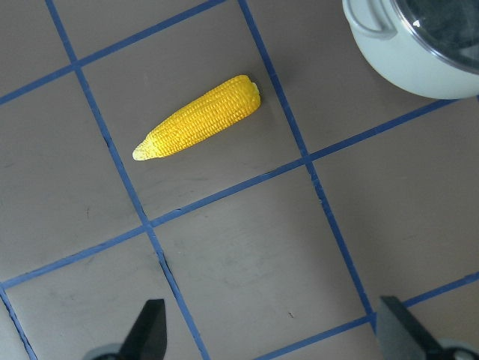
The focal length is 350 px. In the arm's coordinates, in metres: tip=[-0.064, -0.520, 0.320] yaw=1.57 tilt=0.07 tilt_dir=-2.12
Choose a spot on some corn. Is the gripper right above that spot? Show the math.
Corn: at (233, 100)
Where the gripper would land: (263, 206)
Gap right in the picture ≈ -0.036 m
Gap up in the picture ≈ 0.136 m
Picture right, in the arm's axes = (cos(yaw), sin(yaw)) = (cos(1.57), sin(1.57)) = (0.001, 1.000)
Picture up, in the arm's axes = (-sin(yaw), cos(yaw)) = (-1.000, 0.001)
Move = gap right × picture right + gap up × picture up = -0.036 × (0.001, 1.000) + 0.136 × (-1.000, 0.001) = (-0.136, -0.036) m
Goal = tip + move = (-0.064, -0.520) + (-0.136, -0.036) = (-0.200, -0.556) m
Length of the move = √((-0.136)² + (-0.036)²) = 0.141 m
Lined up (within 0.02 m)? 0.141 ≥ 0.02, so no
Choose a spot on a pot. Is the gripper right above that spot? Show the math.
Pot: at (420, 43)
Where the gripper would land: (263, 206)
Gap right in the picture ≈ 0.146 m
Gap up in the picture ≈ 0.172 m
Picture right, in the arm's axes = (cos(yaw), sin(yaw)) = (cos(1.57), sin(1.57)) = (0.001, 1.000)
Picture up, in the arm's axes = (-sin(yaw), cos(yaw)) = (-1.000, 0.001)
Move = gap right × picture right + gap up × picture up = 0.146 × (0.001, 1.000) + 0.172 × (-1.000, 0.001) = (-0.172, 0.146) m
Goal = tip + move = (-0.064, -0.520) + (-0.172, 0.146) = (-0.236, -0.374) m
Length of the move = √((-0.172)² + 0.146²) = 0.226 m
Lined up (within 0.02 m)? 0.226 ≥ 0.02, so no
